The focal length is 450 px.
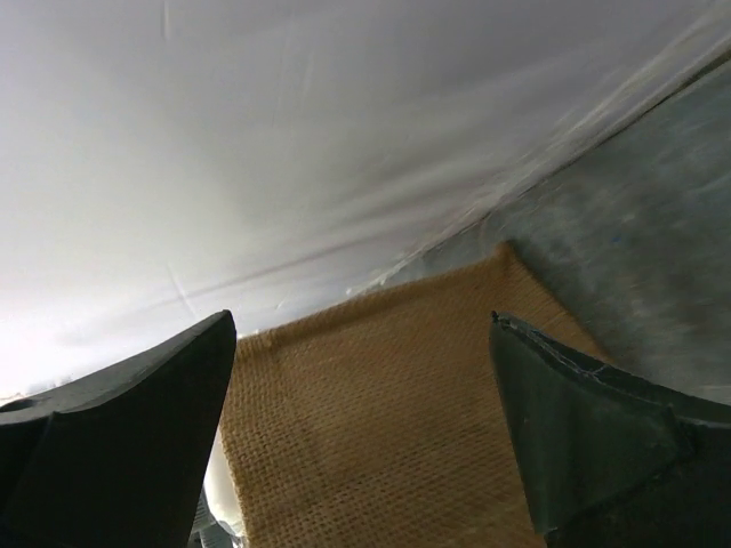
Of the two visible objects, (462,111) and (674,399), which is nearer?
(674,399)

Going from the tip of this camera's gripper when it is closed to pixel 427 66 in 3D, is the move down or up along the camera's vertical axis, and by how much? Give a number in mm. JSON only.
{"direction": "up", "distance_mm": 76}

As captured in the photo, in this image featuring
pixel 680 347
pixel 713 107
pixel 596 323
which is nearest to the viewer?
pixel 713 107

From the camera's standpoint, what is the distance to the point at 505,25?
0.12 meters

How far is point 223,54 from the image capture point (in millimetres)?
104

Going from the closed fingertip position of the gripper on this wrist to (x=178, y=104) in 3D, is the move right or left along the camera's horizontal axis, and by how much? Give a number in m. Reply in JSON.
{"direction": "left", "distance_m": 0.046}

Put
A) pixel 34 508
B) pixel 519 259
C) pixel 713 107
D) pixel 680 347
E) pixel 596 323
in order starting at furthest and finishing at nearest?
pixel 519 259, pixel 596 323, pixel 680 347, pixel 713 107, pixel 34 508

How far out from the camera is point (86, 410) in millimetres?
71

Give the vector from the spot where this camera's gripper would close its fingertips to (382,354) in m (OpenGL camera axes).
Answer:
(0.009, -0.016, -0.034)

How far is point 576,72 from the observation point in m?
0.14

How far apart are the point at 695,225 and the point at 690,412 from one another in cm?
9.8

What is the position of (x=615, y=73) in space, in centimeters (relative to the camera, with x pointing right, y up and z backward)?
(8.4, 6.8, -14.8)

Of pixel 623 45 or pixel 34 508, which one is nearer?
pixel 34 508

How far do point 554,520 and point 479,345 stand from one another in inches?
3.60

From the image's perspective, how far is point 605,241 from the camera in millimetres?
172

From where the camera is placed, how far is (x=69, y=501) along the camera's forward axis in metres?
0.07

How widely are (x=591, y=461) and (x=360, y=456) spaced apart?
9.0cm

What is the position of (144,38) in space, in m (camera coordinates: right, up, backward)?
(-0.048, 0.051, -0.095)

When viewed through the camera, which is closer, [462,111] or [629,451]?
[629,451]

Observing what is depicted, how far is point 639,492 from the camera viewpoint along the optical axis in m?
0.07

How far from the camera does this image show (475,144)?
0.18 m

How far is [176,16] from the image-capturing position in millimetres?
93

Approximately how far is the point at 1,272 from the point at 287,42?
0.526 feet

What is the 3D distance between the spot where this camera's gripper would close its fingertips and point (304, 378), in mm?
41

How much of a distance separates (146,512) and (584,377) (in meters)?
0.09

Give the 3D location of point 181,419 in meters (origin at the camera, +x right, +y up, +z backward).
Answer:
(-0.044, -0.034, -0.105)

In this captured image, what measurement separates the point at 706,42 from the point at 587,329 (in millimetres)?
111
